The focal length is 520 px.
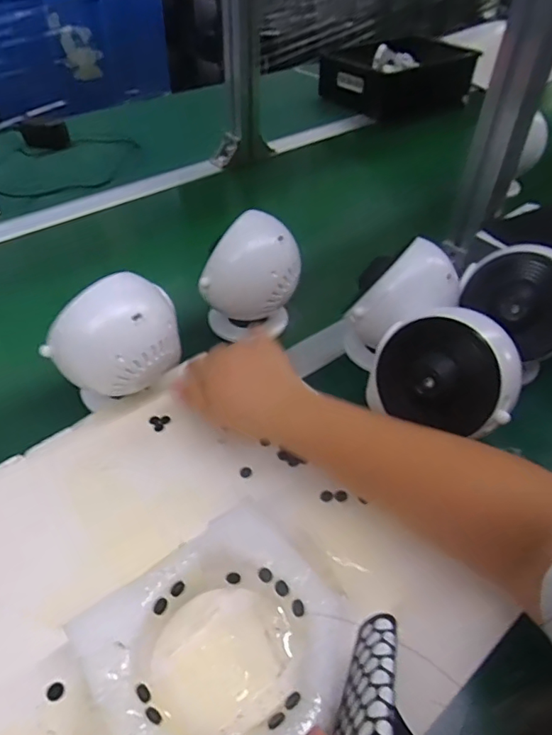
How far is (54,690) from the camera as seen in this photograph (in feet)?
1.022

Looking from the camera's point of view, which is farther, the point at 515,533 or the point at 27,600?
the point at 27,600

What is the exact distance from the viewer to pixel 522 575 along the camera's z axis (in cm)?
32.2

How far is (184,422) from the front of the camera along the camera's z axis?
1.549ft

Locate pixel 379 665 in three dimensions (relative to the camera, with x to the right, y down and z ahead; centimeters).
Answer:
(5.3, 15.3, 26.3)

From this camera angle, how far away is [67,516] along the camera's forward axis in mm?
398

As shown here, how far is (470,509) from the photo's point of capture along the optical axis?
1.098 feet

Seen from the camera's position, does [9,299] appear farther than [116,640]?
Yes

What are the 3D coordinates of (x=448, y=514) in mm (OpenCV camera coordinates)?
(114, 98, 344)

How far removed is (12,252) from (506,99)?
1051 millimetres

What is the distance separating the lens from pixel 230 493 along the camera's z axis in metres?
0.419

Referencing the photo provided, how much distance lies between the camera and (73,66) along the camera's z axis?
3.624ft

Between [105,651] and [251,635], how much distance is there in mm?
96

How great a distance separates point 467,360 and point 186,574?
251 mm

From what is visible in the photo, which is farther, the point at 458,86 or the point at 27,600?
the point at 458,86

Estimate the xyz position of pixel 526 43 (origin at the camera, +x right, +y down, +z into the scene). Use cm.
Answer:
(23.4, -30.2, 50.3)

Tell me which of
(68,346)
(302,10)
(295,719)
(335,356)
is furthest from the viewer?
(302,10)

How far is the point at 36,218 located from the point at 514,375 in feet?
2.233

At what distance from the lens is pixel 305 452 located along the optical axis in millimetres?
404

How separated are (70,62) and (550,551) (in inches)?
48.78

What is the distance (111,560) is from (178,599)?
78 millimetres

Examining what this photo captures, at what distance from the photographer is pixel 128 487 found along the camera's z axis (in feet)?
1.391

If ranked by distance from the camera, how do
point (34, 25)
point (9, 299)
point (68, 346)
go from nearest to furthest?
point (68, 346) → point (34, 25) → point (9, 299)
